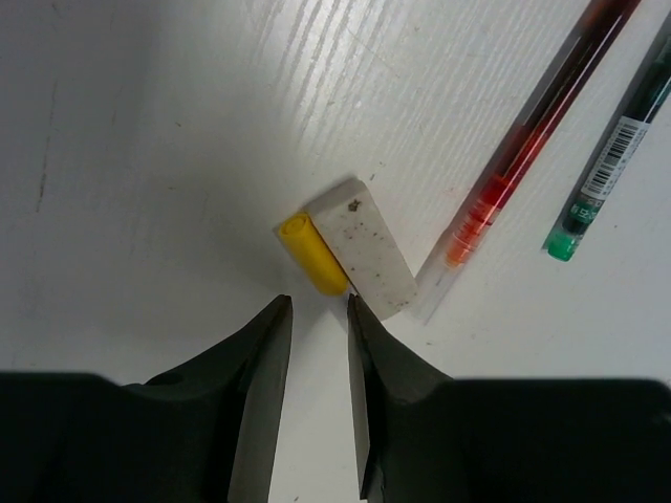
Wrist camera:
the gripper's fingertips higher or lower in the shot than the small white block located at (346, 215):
lower
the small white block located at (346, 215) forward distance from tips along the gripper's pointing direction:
1.4 cm
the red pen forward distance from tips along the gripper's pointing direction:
5.4 cm
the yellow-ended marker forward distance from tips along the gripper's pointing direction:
0.7 cm
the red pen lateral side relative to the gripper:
right
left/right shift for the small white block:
right 1.0 cm
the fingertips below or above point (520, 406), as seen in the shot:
above
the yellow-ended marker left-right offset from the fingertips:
left 0.5 cm
